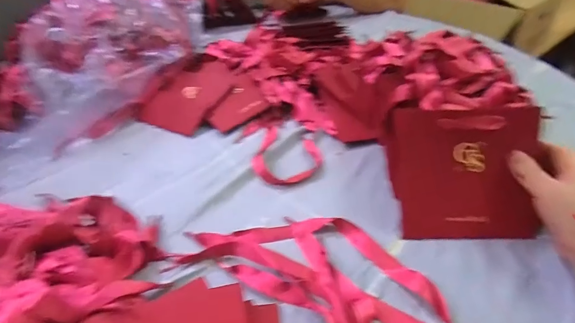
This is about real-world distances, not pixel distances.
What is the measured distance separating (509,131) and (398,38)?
0.770 ft

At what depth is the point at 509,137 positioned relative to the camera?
0.37 metres

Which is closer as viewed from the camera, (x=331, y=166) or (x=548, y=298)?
(x=548, y=298)

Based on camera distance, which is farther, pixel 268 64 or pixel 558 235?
pixel 268 64

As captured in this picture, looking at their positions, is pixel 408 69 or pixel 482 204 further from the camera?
pixel 408 69

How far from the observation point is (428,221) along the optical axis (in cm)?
38.1

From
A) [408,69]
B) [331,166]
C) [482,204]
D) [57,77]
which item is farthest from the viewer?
[57,77]

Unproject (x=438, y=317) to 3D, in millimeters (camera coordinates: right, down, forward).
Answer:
(135, 139, 310)

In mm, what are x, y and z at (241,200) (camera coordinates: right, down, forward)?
(-59, 50, 444)

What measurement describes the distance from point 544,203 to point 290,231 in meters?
0.25

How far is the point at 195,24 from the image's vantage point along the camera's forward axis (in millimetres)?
892

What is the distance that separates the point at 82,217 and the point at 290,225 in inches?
9.23

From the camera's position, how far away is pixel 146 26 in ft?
2.12

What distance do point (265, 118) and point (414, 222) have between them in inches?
11.62

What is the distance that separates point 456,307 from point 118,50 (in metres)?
0.64

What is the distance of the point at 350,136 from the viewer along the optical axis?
1.721 ft

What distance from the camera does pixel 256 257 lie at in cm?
36.9

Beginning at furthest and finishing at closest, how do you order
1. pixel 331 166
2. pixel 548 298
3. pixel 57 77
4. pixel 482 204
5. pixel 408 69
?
pixel 57 77
pixel 331 166
pixel 408 69
pixel 482 204
pixel 548 298

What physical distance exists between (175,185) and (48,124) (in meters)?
0.25

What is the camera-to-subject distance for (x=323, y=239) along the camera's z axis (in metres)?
0.39

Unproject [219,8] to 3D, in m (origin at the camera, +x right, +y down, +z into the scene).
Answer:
(-0.193, -0.433, 0.982)

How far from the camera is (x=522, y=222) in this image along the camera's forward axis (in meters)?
0.36

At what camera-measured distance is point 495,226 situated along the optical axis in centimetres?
37.1
